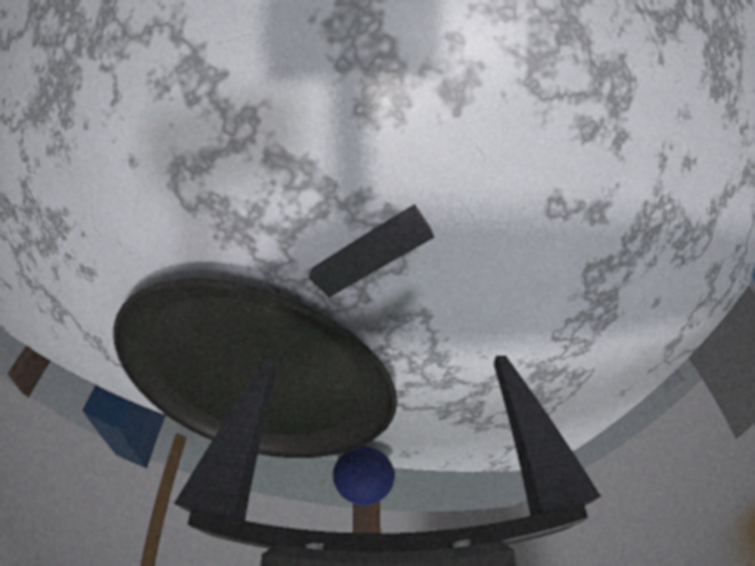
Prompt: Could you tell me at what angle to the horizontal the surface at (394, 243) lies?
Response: About 0 deg.

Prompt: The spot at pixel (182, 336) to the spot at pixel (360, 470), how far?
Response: About 0.204 m.

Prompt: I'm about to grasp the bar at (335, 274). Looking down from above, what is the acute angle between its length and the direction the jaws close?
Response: About 33 deg.

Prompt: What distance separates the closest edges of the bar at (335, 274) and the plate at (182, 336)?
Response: About 0.009 m.

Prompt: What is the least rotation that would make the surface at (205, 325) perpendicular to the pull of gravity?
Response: About 0 deg.

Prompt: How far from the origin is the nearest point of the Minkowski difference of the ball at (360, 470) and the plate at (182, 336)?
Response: About 0.007 m.

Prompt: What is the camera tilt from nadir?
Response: About 37 deg.

